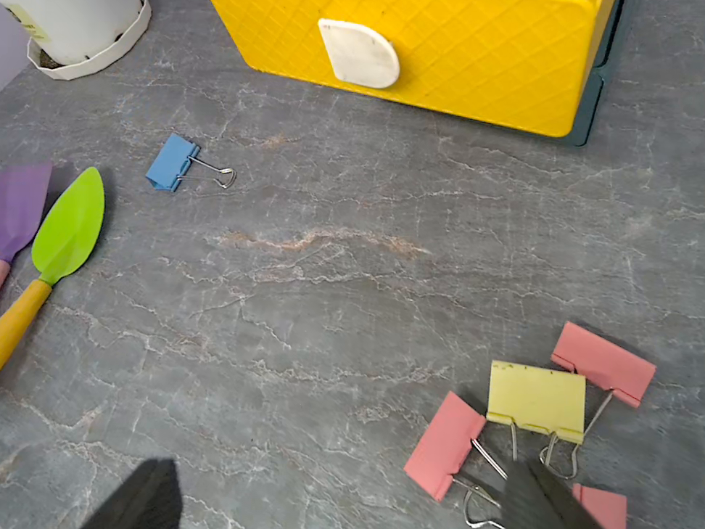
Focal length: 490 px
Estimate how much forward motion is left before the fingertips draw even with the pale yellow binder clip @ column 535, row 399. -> 14.1 centimetres.
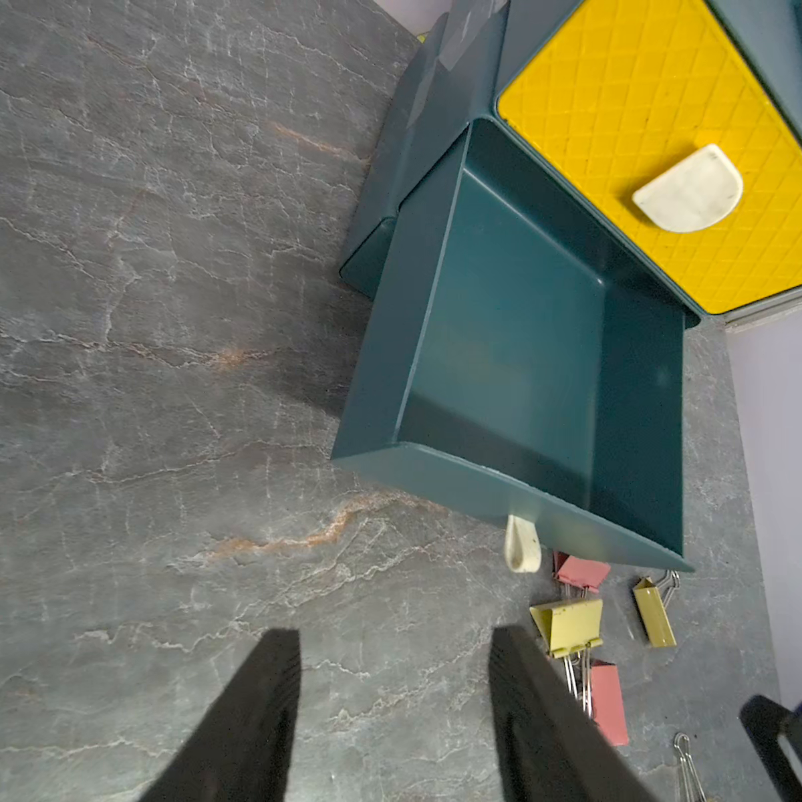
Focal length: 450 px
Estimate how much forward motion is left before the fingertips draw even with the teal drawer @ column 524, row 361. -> 19.8 centimetres.
